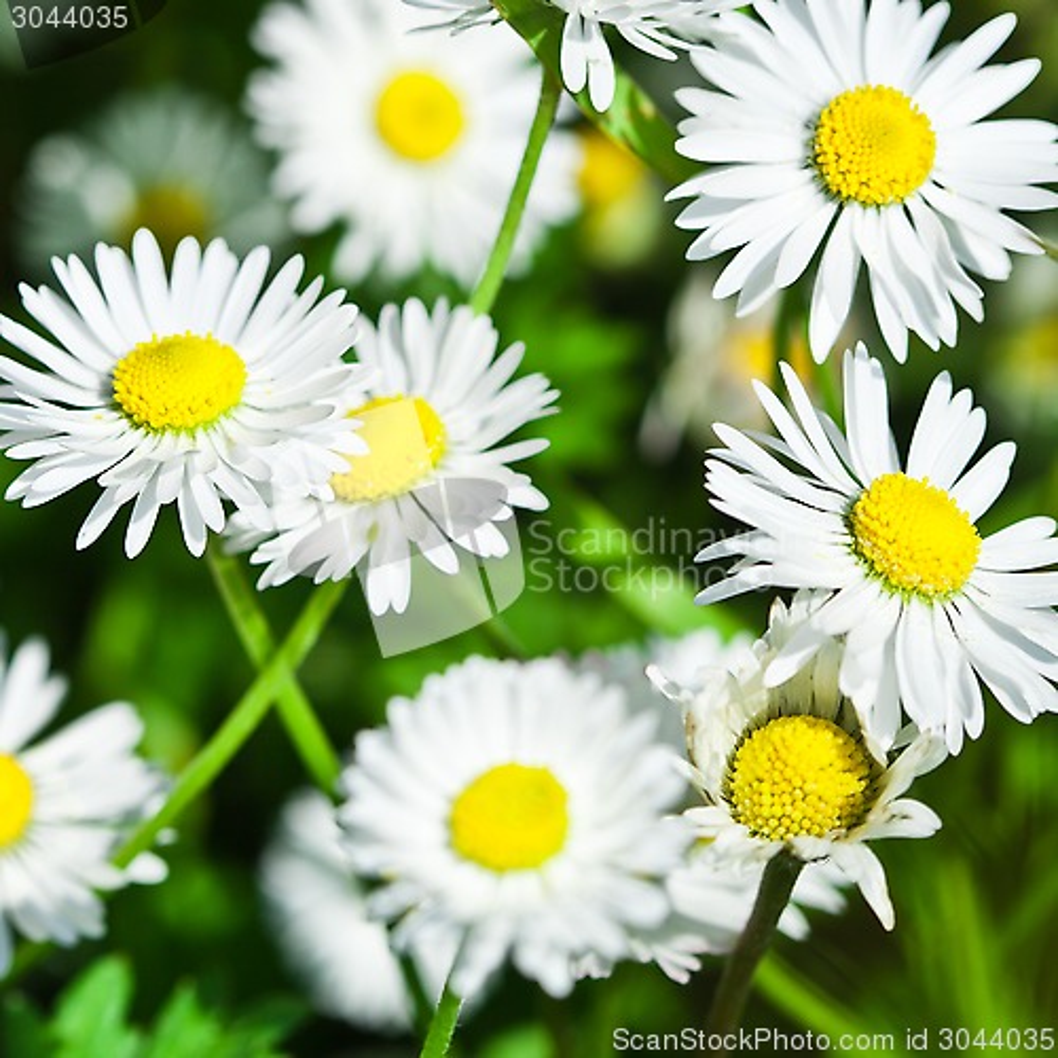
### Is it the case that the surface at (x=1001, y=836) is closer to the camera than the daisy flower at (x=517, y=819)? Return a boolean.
False

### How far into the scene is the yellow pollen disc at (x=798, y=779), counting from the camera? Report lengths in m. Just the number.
0.155

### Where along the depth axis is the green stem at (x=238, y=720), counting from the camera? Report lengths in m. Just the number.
0.174

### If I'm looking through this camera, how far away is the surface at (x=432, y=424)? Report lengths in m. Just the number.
0.174

